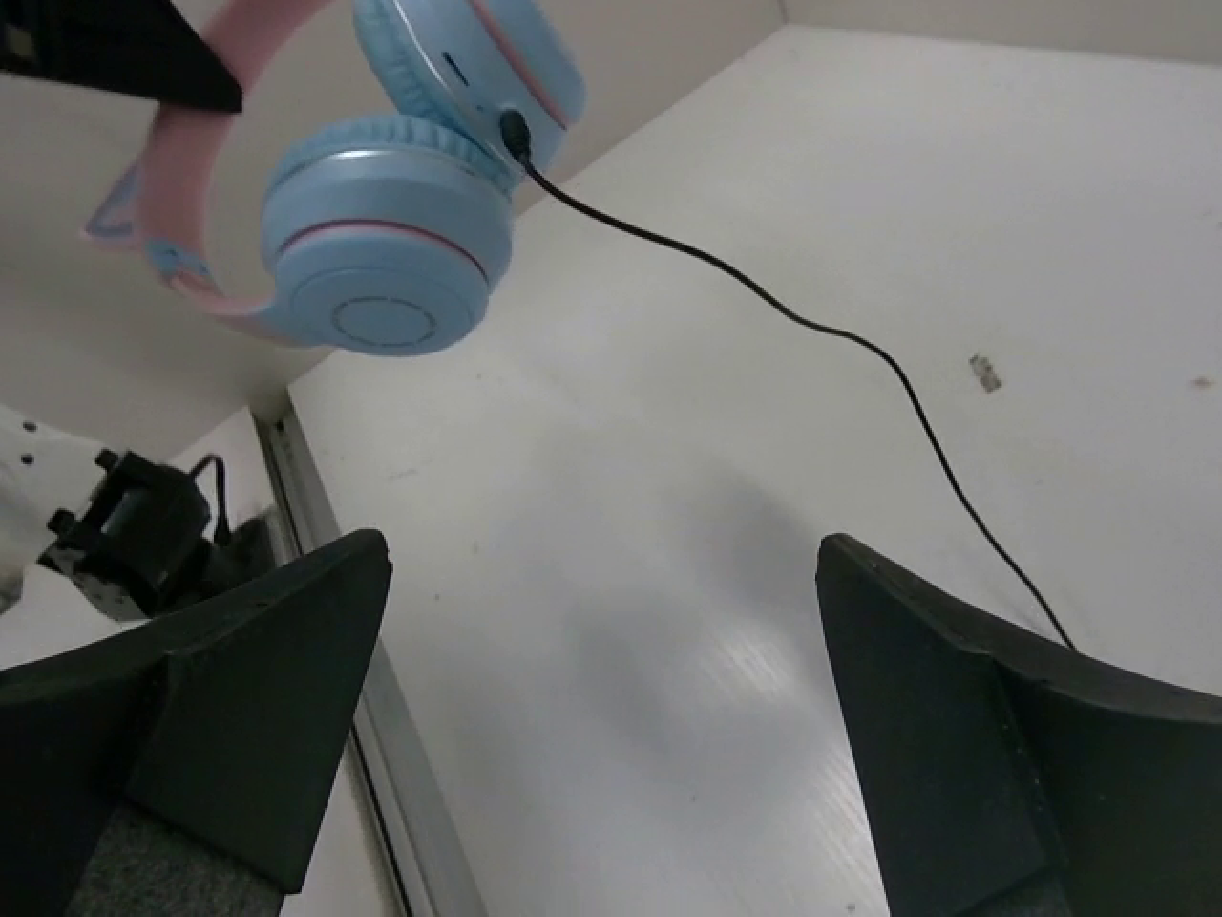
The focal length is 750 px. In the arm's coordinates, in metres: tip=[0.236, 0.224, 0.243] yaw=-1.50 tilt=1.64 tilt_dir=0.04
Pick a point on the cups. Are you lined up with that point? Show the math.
Cups: at (392, 239)
Going straight down, the gripper lands at: (837, 867)
Error right in the image ≈ -0.060 m
Error up in the image ≈ 0.115 m
Image right, in the arm's axes = (cos(yaw), sin(yaw)) = (cos(-1.50), sin(-1.50)) = (0.071, -0.997)
Image up, in the arm's axes = (-sin(yaw), cos(yaw)) = (0.997, 0.071)
Move = error right × image right + error up × image up = -0.060 × (0.071, -0.997) + 0.115 × (0.997, 0.071) = (0.110, 0.068) m
Goal = tip + move = (0.236, 0.224) + (0.110, 0.068) = (0.346, 0.292) m
Distance to move = √(0.110² + 0.068²) = 0.129 m
Lined up (within 0.02 m)? 0.129 ≥ 0.02, so no
